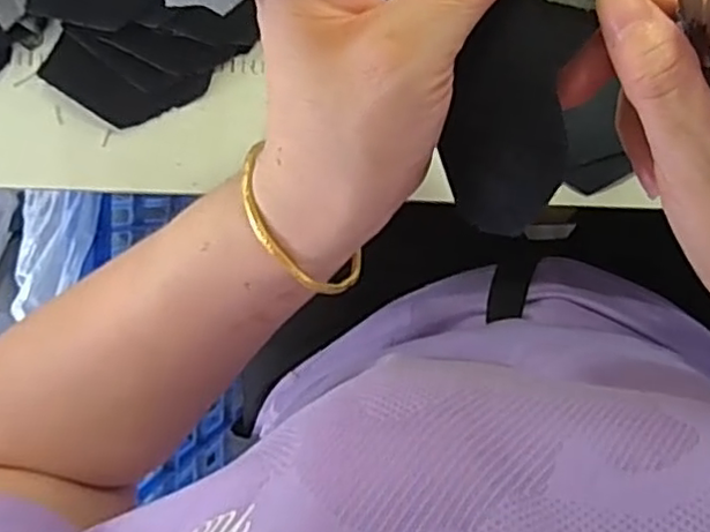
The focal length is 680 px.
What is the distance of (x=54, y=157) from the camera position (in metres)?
0.381

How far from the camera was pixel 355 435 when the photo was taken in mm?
206

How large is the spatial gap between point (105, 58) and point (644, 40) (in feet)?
0.896

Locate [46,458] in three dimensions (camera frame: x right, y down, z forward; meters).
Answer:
(-0.104, 0.065, 0.305)

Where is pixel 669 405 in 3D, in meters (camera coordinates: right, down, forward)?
(0.099, 0.044, 0.209)

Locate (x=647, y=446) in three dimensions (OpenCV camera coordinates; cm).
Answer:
(8.5, 5.2, 19.6)

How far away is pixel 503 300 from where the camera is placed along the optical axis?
0.396 metres

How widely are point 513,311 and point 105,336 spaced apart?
0.204m

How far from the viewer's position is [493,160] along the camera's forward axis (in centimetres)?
20.8

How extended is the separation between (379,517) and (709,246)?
111 millimetres

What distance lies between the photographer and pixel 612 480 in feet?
0.626

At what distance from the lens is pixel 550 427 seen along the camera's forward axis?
203mm

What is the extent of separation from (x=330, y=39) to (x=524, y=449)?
0.125 meters

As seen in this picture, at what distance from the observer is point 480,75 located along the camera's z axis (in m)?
0.195

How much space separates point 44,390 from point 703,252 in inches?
9.56

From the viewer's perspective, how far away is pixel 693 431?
0.641 feet

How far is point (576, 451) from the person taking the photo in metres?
0.198
